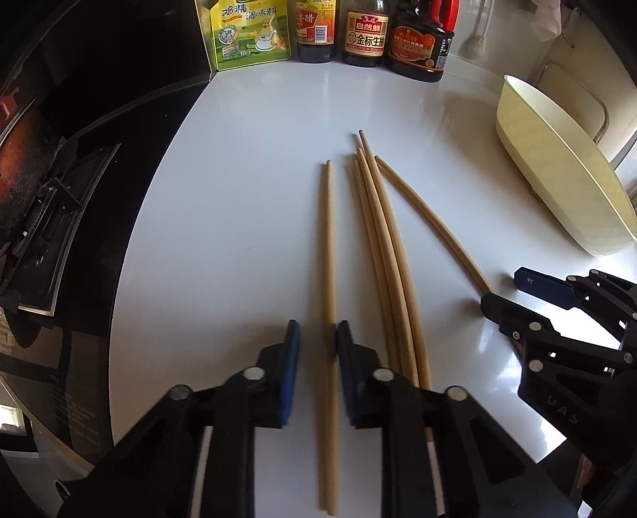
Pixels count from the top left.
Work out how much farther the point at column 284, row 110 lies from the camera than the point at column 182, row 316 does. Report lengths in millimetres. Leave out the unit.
86
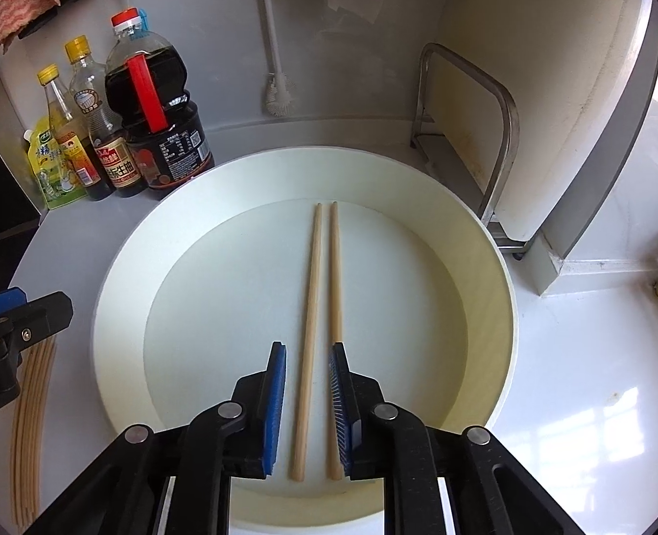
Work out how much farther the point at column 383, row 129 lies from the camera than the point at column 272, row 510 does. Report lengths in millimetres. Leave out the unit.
285
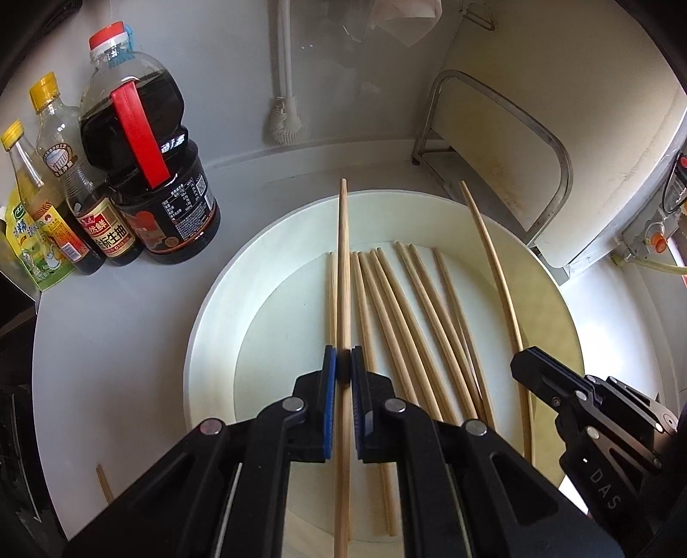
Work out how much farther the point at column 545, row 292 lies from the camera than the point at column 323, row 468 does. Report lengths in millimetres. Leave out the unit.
29
